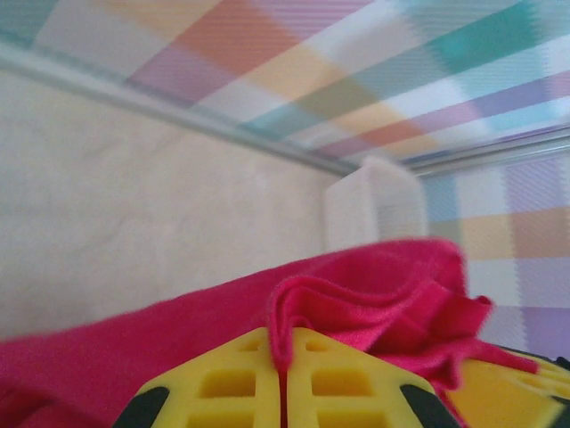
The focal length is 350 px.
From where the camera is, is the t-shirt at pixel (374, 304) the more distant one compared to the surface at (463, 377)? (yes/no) No
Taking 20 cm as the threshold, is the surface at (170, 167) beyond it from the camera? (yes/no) Yes
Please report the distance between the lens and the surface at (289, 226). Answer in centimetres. 54.8
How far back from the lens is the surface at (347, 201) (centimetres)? 57.4
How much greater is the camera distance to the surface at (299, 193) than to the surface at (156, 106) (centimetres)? 18.0
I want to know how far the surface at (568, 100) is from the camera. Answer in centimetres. 50.0
